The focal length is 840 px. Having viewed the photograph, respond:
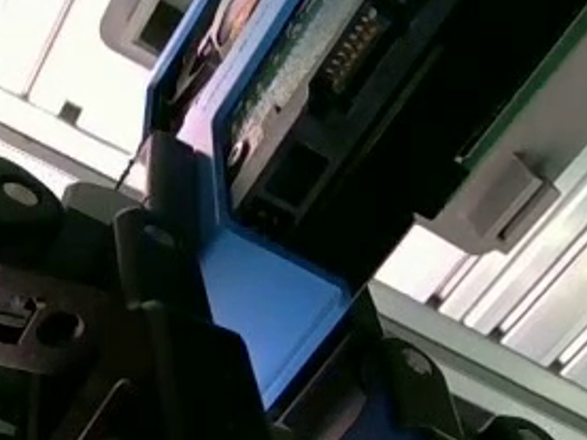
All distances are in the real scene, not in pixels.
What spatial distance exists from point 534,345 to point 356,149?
34.9cm

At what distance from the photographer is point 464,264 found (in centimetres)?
41.9

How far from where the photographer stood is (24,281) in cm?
10.2

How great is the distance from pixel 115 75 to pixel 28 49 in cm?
3.8

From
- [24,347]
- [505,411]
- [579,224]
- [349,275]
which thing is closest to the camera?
[24,347]

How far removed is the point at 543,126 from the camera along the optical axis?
1.251 feet

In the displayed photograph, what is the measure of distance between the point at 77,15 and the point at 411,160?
0.852 feet

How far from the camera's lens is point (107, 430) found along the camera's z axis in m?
0.089

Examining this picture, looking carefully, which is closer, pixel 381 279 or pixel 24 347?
pixel 24 347

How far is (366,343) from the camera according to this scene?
0.422 ft

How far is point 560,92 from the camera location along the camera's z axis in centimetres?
37.6

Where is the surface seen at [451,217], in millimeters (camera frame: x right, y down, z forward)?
(70, 0, 396)

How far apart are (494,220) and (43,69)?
20.3 cm

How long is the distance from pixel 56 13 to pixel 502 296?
0.249 meters

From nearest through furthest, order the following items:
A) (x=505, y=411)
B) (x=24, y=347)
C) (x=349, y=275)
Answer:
(x=24, y=347), (x=349, y=275), (x=505, y=411)

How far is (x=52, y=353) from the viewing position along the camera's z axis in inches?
4.19

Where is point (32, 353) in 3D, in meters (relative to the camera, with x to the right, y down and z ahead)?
(-0.034, 0.017, 0.106)

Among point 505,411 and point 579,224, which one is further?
point 505,411

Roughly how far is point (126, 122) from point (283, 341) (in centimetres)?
25.4

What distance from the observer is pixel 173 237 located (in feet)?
0.379

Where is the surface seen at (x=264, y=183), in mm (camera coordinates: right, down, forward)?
(-5, -5, 126)

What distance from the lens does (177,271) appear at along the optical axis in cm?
10.9
